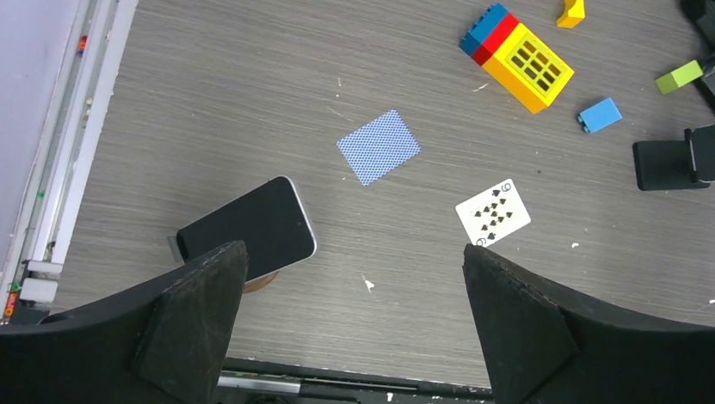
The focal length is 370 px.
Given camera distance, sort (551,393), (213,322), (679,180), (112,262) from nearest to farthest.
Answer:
(551,393) → (213,322) → (112,262) → (679,180)

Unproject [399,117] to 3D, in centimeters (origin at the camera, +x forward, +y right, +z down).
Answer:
(46.0, 5.2, -10.5)

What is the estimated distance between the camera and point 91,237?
38.7 cm

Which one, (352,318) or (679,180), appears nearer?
(352,318)

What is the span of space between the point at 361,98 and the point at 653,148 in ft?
1.376

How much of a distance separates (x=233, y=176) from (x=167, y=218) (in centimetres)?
8.3

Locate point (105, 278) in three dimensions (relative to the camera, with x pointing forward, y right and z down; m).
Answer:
(0.385, -0.263, 0.080)

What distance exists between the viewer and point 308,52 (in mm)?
451

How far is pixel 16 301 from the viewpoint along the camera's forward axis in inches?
15.22

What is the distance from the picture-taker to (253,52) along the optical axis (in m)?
0.439

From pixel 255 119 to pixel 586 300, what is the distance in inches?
15.84

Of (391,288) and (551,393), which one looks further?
(391,288)

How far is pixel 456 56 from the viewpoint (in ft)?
1.592

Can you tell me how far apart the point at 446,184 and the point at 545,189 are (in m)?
0.139

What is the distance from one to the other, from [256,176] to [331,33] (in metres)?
0.200

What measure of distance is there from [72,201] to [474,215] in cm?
45.4

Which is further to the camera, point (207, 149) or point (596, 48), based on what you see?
point (596, 48)

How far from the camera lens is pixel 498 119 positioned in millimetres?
485

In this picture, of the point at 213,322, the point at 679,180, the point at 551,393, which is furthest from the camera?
the point at 679,180

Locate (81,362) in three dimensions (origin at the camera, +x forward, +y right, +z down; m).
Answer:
(0.062, -0.046, 0.027)

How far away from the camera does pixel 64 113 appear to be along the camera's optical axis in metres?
0.416

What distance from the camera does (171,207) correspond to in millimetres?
404

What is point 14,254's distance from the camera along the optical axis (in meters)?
0.395
